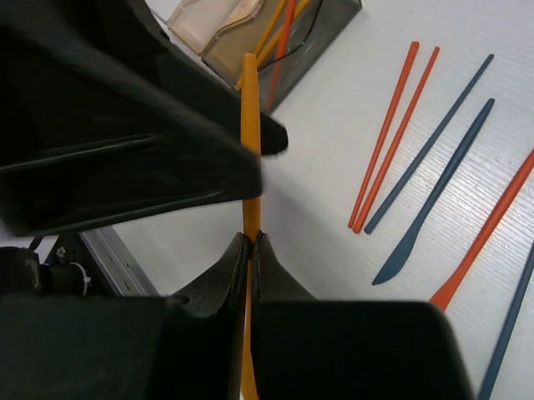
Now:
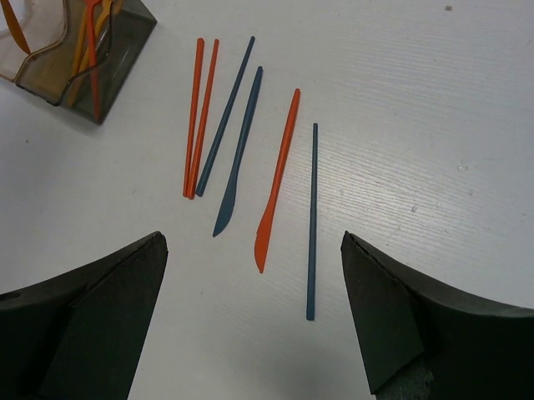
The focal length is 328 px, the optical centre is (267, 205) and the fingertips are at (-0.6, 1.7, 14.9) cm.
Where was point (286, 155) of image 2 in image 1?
[496, 224]
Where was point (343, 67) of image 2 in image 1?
out of view
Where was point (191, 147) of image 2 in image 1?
[369, 177]
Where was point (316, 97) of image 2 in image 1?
out of view
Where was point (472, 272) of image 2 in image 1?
out of view
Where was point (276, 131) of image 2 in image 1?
[490, 189]
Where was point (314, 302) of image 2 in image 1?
out of view
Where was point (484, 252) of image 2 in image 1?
out of view
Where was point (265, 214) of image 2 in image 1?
[445, 286]
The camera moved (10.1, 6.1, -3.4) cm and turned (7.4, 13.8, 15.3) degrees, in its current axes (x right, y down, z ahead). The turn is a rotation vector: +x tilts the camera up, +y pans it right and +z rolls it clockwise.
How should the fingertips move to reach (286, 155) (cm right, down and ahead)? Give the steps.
Same point in image 1: (496, 224)
Lens distortion: small
Without the rotation = (496, 224) rotated by (-7.4, -13.8, -15.3) degrees = (398, 217)
Shift in x = 398 − 286 = 112 px
Pixels from centre = 398 − 267 = 131 px
Depth = (focal length × move right − pixels from centre × move ahead) ÷ shift = (328 × 10.1 − 131 × (-3.4)) ÷ 112 = (3312.8 − (-445.4)) ÷ 112 = 3758.2 ÷ 112 = 33.6 cm
Right of the camera = (x − centre x) × depth ÷ focal length = (286 − 267) × 33.6 ÷ 328 = 1.9 cm
Down from the camera = (y − centre y) × depth ÷ focal length = (155 − 205) × 33.6 ÷ 328 = -5.1 cm
Offset = (right, down, depth) − fingertips = (1.9, -5.1, 33.6) − (-0.6, 1.7, 14.9) = (2.5, -6.8, 18.7) cm
Would closing now pinch that exact spot? no
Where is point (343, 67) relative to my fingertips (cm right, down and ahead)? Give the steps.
Same point in image 1: out of view, so can't triangulate
Depth by eye ≈ 32.8 cm
Right of the camera = (x − centre x) × depth ÷ focal length = (343 − 267) × 32.8 ÷ 328 = 7.6 cm
Down from the camera = (y − centre y) × depth ÷ focal length = (67 − 205) × 32.8 ÷ 328 = -13.8 cm
Offset = (right, down, depth) − fingertips = (7.6, -13.8, 32.8) − (-0.6, 1.7, 14.9) = (8.2, -15.5, 17.9) cm
Would closing now pinch that exact spot? no
